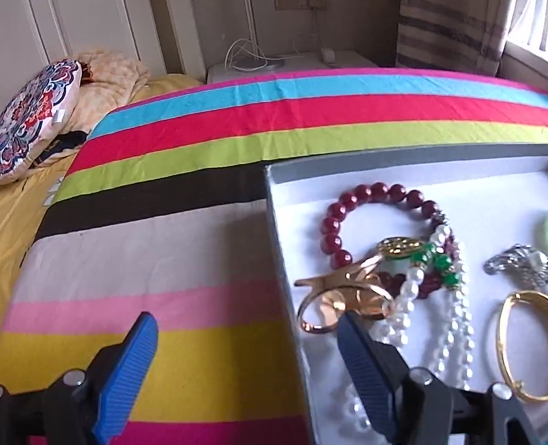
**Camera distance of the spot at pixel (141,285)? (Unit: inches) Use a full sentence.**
Relative to the camera, the spot at pixel (141,285) sits at a depth of 6.3 in.

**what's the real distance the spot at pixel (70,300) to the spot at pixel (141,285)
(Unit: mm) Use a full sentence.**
Measured point to point, the spot at pixel (70,300) and the spot at pixel (141,285) are 52 mm apart.

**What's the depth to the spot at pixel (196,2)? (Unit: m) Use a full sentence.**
The spot at pixel (196,2) lies at roughly 0.763 m from the camera.

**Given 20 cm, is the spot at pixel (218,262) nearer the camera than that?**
Yes.

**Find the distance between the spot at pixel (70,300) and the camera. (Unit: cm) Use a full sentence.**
The camera is separated from the spot at pixel (70,300) by 15.3 cm.

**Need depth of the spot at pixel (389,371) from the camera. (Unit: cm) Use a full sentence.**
In camera coordinates, the spot at pixel (389,371) has a depth of 7.5 cm.

